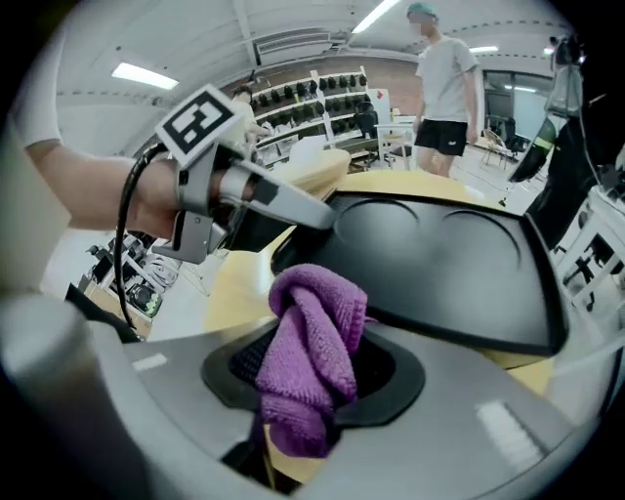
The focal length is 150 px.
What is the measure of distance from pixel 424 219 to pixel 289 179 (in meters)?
0.235

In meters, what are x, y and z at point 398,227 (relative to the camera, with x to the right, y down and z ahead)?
(0.078, -0.017, 0.128)

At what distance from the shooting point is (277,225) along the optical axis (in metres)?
0.153

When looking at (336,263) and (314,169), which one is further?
(314,169)

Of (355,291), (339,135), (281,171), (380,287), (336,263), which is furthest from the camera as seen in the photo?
(339,135)

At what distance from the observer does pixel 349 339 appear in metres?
0.071

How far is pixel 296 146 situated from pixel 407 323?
334mm

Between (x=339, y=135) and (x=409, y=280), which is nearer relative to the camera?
(x=409, y=280)

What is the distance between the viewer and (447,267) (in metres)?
0.088

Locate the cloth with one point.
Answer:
(312, 361)

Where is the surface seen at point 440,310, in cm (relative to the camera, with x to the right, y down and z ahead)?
(8.1, 4.2, 7.4)

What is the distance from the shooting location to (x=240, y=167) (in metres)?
0.108

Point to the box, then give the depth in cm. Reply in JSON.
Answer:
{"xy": [438, 263], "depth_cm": 9.3}

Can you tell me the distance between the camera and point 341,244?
13.3 cm

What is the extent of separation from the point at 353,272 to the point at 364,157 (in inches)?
140.12

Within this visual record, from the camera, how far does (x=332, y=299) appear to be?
0.241 feet

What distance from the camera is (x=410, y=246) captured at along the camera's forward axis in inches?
4.34

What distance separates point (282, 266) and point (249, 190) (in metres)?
0.072

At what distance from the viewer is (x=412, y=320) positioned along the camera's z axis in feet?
0.250
